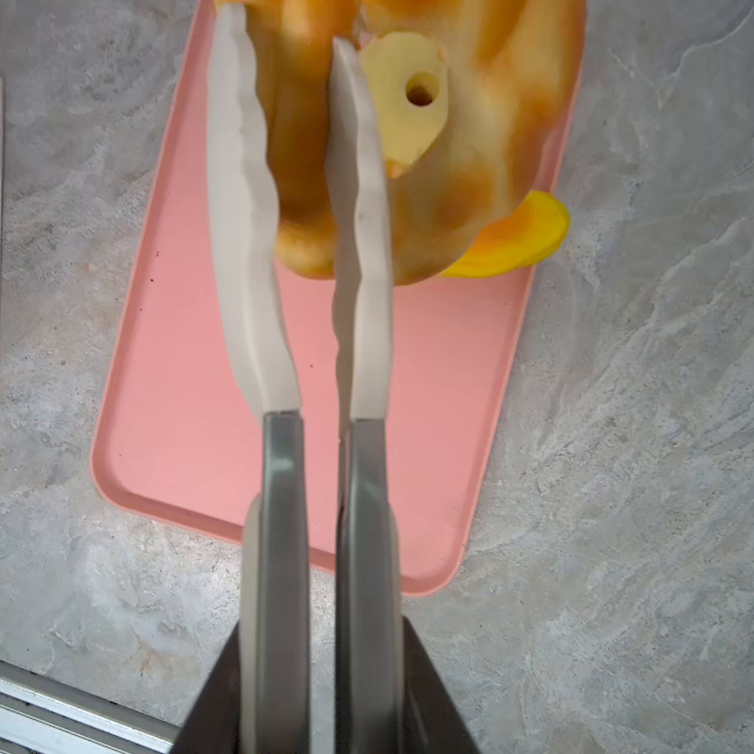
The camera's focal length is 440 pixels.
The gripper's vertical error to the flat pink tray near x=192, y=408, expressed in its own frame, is 6.8 cm down.
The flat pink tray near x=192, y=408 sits 32.1 cm from the camera.
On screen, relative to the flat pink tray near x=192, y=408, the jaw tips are lower.
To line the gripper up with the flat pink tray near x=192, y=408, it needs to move 9.0 cm to the left.
